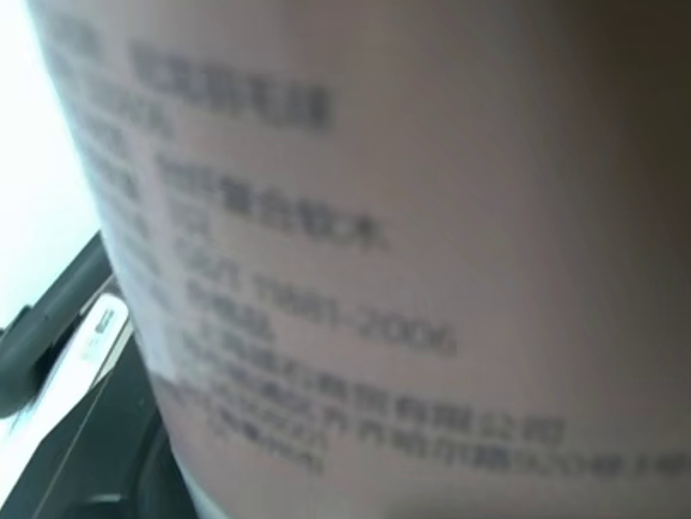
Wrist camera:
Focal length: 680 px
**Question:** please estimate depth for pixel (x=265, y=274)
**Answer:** approximately 4.7 cm

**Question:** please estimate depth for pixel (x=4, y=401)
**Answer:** approximately 49.1 cm

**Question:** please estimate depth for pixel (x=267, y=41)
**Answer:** approximately 3.9 cm

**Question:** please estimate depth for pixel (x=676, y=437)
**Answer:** approximately 4.8 cm

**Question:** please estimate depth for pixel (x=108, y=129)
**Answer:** approximately 4.8 cm

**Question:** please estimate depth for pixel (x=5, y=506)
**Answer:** approximately 6.0 cm

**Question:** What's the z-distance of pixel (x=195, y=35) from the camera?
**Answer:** approximately 4.0 cm

